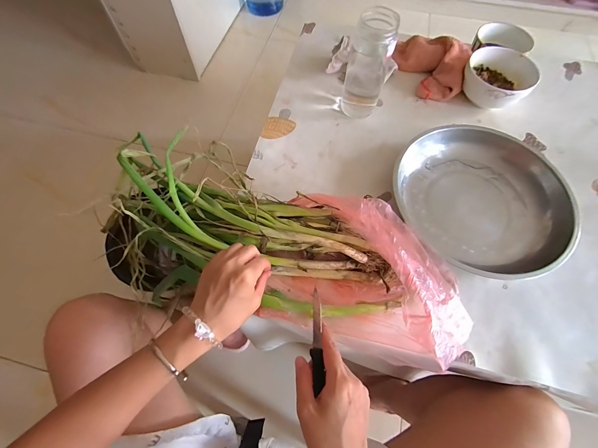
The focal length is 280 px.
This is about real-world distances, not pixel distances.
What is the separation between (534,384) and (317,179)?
1.359 feet

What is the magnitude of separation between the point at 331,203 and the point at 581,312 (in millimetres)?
386

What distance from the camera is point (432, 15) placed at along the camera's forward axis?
5.080ft

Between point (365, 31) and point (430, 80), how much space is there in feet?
0.740

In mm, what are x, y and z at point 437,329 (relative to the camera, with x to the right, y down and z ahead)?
(151, 114, 305)

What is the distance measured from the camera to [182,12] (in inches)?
42.42

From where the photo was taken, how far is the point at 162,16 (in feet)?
3.423

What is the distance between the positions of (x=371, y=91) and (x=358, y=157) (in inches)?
4.93

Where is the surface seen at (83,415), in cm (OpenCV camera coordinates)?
(-20.2, 18.0, 26.4)

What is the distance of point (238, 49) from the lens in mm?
1355

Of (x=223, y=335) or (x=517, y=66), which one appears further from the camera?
(x=517, y=66)

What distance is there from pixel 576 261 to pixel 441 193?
22.1 cm

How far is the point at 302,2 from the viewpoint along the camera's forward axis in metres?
1.585

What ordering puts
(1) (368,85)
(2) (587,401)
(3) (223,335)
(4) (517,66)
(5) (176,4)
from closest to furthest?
(3) (223,335)
(2) (587,401)
(1) (368,85)
(4) (517,66)
(5) (176,4)

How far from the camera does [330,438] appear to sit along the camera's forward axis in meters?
0.264

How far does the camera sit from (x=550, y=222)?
1.383ft

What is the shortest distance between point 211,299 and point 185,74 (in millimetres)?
1225

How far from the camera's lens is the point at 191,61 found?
1.178 m

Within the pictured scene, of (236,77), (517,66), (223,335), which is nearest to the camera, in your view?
(223,335)

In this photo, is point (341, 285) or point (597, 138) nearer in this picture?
point (341, 285)

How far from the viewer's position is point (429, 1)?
4.935 ft

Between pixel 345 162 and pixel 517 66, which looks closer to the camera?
pixel 345 162

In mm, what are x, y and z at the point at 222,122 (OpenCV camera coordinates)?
(-314, -416, 1148)
